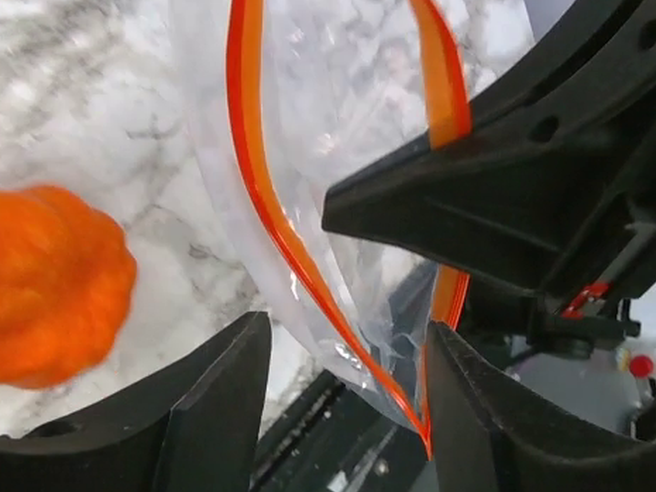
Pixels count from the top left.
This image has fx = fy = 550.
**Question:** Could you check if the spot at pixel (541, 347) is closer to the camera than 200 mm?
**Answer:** Nope

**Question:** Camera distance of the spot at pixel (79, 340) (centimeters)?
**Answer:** 22.4 cm

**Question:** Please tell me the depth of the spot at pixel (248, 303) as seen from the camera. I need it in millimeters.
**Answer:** 352 mm

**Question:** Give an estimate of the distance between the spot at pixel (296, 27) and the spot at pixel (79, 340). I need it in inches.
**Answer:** 10.0 in

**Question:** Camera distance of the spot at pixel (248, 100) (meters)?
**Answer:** 0.180 m

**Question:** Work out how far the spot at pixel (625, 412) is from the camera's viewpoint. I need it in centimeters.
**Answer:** 80.0 cm

